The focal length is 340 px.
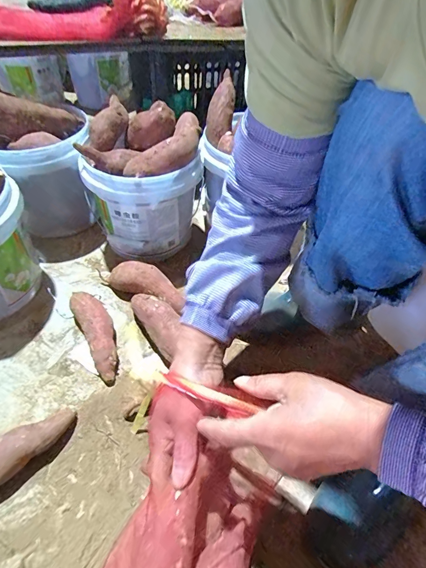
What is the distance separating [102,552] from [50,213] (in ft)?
1.85

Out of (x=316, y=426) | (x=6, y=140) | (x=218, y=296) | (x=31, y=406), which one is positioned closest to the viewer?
(x=316, y=426)

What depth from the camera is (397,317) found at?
531 mm

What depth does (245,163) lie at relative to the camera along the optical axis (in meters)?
0.33

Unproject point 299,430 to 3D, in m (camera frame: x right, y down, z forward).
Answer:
(0.062, 0.105, 0.240)

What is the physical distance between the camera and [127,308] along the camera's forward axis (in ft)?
1.93

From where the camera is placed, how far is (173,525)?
286 millimetres

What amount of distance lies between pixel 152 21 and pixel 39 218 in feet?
1.40

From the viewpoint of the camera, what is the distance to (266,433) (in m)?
0.25

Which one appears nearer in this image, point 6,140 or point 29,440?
point 29,440

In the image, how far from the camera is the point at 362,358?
0.56 meters

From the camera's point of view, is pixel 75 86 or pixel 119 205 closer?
pixel 119 205

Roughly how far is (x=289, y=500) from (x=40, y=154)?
625 mm

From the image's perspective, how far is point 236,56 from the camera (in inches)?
28.50

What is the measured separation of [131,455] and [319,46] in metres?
0.47

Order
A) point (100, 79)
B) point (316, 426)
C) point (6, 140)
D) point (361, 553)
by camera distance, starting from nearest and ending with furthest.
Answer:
point (316, 426)
point (361, 553)
point (6, 140)
point (100, 79)

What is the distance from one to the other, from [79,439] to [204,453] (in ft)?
0.70

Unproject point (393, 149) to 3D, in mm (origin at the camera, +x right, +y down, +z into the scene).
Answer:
(121, -90, 225)

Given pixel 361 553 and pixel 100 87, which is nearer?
pixel 361 553

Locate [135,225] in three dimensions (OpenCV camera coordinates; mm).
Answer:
(-133, -101, 579)

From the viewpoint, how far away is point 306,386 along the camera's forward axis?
25.9cm

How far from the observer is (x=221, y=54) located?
71.5 centimetres

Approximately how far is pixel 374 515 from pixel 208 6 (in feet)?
3.27
